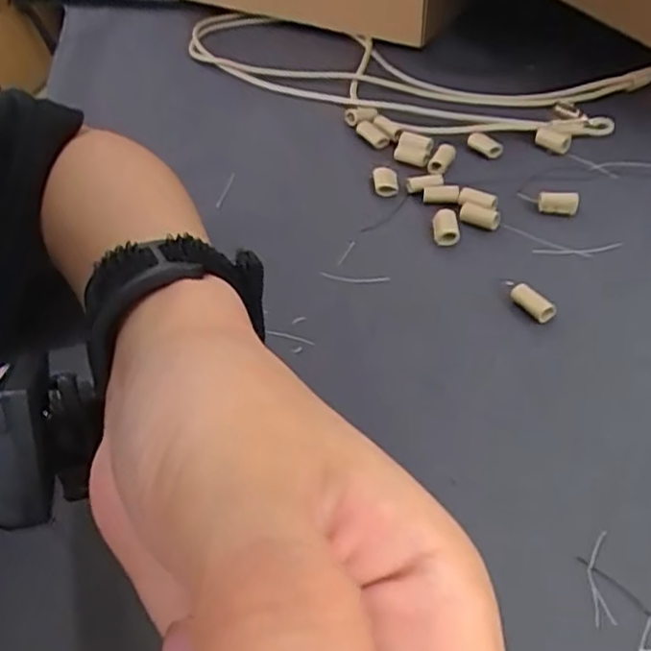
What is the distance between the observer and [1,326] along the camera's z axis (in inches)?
11.04

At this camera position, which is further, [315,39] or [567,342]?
[315,39]

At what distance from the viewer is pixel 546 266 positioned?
34.5 centimetres

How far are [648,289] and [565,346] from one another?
61mm

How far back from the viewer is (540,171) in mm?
394

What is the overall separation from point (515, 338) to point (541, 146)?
169 mm

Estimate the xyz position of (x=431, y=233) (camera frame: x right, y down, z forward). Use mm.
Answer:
(58, -50, 356)

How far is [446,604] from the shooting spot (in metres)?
0.096

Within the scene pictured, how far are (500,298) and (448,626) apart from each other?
245 millimetres

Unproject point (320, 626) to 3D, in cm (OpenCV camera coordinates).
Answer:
(-0.1, 3.1, 6.6)

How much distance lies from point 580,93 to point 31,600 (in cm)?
44.4

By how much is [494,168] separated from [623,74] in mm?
144

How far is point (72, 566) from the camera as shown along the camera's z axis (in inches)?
9.00

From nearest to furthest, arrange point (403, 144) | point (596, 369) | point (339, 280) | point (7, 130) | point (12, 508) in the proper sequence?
point (12, 508) → point (7, 130) → point (596, 369) → point (339, 280) → point (403, 144)

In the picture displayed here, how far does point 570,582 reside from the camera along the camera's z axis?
22.3 centimetres

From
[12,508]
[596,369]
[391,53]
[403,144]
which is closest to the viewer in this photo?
[12,508]

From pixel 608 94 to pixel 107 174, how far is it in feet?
1.221

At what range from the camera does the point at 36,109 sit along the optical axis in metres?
0.284

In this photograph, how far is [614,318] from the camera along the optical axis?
0.318 meters

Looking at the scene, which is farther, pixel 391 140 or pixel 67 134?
pixel 391 140

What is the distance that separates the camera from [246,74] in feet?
1.639

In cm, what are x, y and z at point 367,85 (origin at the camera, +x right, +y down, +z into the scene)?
(3.1, -17.7, 48.3)

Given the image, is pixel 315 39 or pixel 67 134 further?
pixel 315 39
